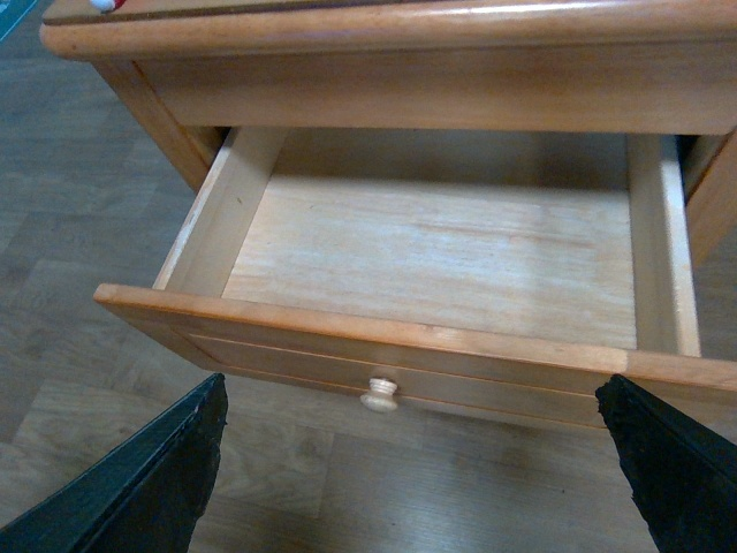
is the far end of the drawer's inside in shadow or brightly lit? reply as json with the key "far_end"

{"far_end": "in shadow"}

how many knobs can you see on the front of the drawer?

just one

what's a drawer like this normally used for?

storing small things

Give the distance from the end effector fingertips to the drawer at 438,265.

28.4 cm.

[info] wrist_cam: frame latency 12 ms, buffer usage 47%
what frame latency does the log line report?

the frame latency is 12 ms.

